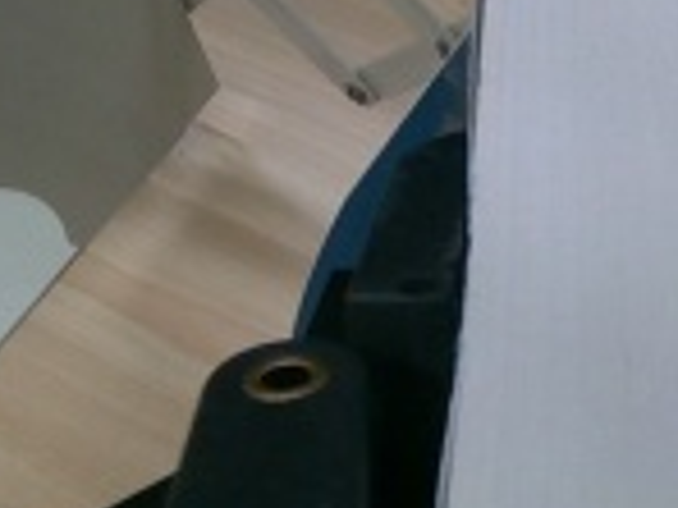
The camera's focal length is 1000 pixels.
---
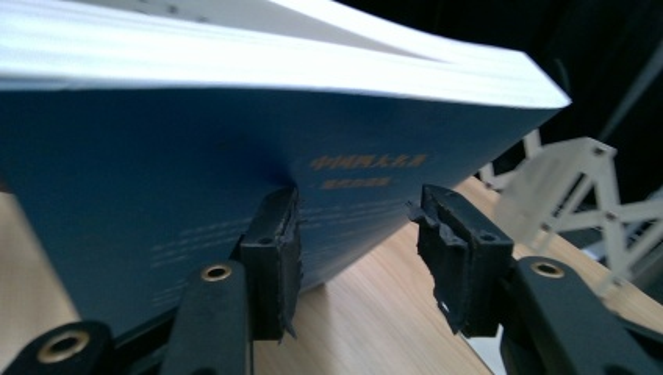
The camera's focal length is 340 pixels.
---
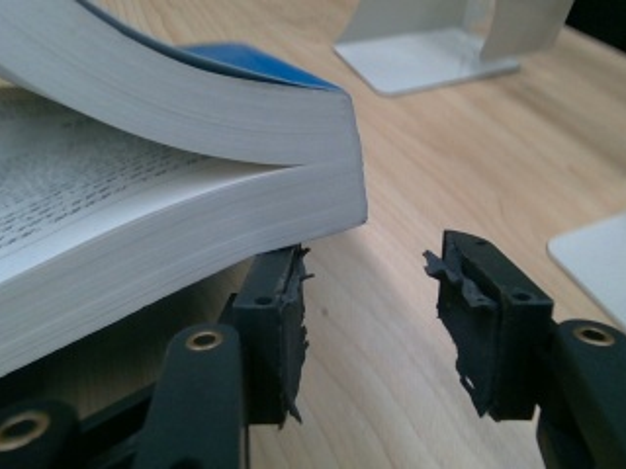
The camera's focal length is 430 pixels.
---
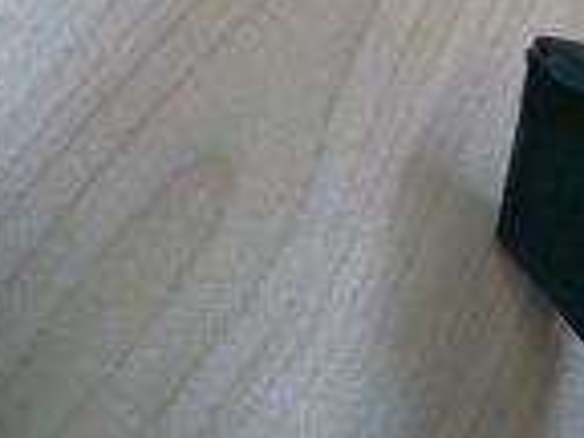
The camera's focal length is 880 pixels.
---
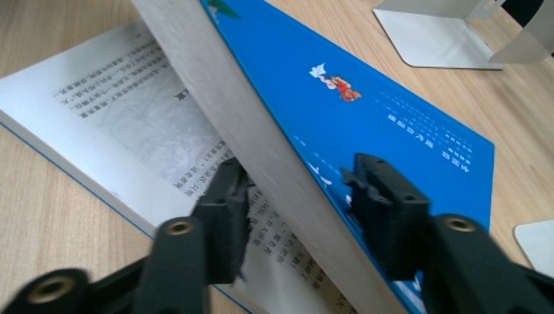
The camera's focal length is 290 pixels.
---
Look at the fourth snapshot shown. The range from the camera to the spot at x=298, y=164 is 0.11m.
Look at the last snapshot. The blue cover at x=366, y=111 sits 0.16m from the camera.
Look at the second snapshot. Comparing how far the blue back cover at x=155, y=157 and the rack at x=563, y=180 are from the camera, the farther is the rack.
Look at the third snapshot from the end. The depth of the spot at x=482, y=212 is 0.22m.
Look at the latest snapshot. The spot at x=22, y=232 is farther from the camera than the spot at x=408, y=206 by 0.06m.
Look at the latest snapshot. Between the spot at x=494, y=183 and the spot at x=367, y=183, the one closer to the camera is the spot at x=367, y=183.
